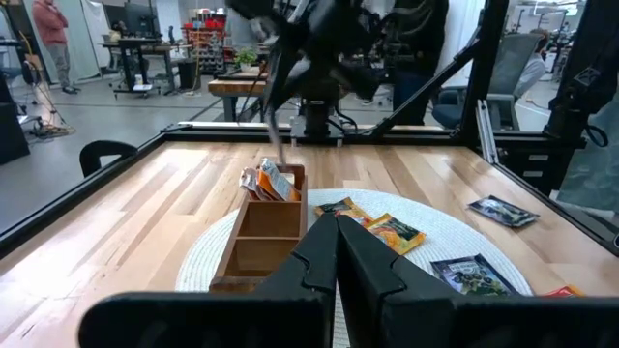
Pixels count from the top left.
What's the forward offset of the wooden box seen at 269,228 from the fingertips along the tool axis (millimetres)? About 239 mm.
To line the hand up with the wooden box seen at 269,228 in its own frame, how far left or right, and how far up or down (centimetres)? Move 6 cm to the left and 13 cm down.
